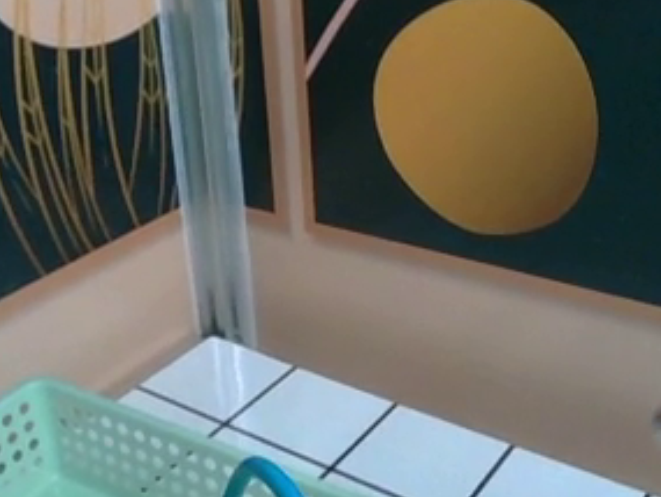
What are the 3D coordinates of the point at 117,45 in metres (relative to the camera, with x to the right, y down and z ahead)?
(-0.169, -0.160, 0.721)

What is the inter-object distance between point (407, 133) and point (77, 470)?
1.139 feet

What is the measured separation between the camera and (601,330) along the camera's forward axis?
2.206ft

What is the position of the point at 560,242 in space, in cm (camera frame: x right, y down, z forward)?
(16.6, -0.4, 66.6)

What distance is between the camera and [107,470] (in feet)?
2.081

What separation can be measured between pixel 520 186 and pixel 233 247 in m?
0.292

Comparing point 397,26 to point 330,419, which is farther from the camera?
point 330,419

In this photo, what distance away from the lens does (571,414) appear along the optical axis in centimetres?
71.3

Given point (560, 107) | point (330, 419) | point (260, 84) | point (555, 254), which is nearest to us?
point (560, 107)

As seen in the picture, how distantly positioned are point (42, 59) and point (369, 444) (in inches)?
14.67

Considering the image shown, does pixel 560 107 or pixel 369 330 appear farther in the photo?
pixel 369 330

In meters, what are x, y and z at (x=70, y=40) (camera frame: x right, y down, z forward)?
(-0.194, -0.155, 0.681)

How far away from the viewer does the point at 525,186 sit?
2.181ft

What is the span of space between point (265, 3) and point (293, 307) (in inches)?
10.87

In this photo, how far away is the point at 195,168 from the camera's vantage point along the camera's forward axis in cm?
80.9

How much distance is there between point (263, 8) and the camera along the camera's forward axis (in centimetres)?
73.6

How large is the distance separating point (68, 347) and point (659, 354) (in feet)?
1.493

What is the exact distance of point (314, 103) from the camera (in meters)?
0.744

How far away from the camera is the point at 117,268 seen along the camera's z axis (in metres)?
0.772

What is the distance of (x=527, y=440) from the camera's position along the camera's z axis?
74.6cm

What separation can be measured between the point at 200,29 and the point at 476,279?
303 millimetres

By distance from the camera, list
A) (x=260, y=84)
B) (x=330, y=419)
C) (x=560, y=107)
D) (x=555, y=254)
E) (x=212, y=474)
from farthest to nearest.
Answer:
(x=260, y=84)
(x=330, y=419)
(x=555, y=254)
(x=560, y=107)
(x=212, y=474)
